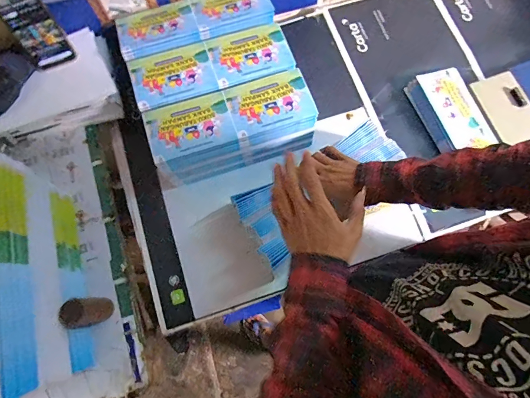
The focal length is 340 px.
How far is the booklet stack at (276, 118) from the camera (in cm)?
66.5
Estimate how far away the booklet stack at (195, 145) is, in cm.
66.3
